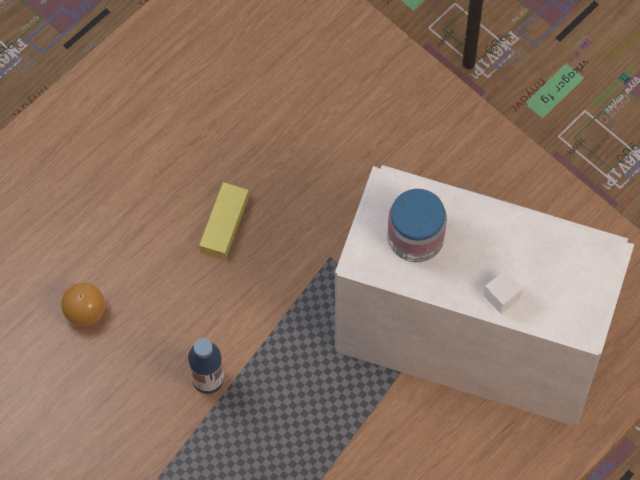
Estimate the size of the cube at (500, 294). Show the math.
Physical size ≈ 4.9 cm
Edge pixels: (491, 302), (515, 281)
Size in the image = √((515 − 491)² + (302 − 281)²) = 32 px
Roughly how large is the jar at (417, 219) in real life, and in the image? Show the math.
Physical size ≈ 11.5 cm
Edge pixels: (415, 261), (419, 189)
Size in the image = √((419 − 415)² + (261 − 189)²) = 72 px
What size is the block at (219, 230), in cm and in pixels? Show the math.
Physical size ≈ 12.9 cm
Edge pixels: (211, 254), (236, 187)
Size in the image = √((236 − 211)² + (254 − 187)²) = 72 px
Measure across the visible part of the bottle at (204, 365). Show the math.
Physical size ≈ 5.1 cm
Edge pixels: (190, 368), (221, 363)
Size in the image = √((221 − 190)² + (368 − 363)²) = 31 px
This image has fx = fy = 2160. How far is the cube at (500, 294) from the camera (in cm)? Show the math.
Depth = focal length × physical size ÷ size in the image = 2160 × 4.9 ÷ 32 = 330.8 cm
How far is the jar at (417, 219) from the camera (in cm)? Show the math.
Depth = focal length × physical size ÷ size in the image = 2160 × 11.5 ÷ 72 = 345.0 cm
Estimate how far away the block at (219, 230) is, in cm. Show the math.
Depth = focal length × physical size ÷ size in the image = 2160 × 12.9 ÷ 72 = 387.0 cm
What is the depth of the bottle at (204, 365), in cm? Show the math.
Depth = focal length × physical size ÷ size in the image = 2160 × 5.1 ÷ 31 = 355.4 cm
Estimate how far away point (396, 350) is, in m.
3.570
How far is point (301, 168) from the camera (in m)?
3.809
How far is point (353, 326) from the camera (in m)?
3.535
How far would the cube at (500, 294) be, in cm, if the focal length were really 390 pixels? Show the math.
Depth = focal length × physical size ÷ size in the image = 390 × 4.9 ÷ 32 = 59.7 cm
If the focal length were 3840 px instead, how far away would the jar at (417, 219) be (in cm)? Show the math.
Depth = focal length × physical size ÷ size in the image = 3840 × 11.5 ÷ 72 = 613.3 cm
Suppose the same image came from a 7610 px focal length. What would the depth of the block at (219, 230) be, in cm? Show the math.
Depth = focal length × physical size ÷ size in the image = 7610 × 12.9 ÷ 72 = 1363.5 cm
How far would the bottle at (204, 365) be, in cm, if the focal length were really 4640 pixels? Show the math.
Depth = focal length × physical size ÷ size in the image = 4640 × 5.1 ÷ 31 = 763.4 cm
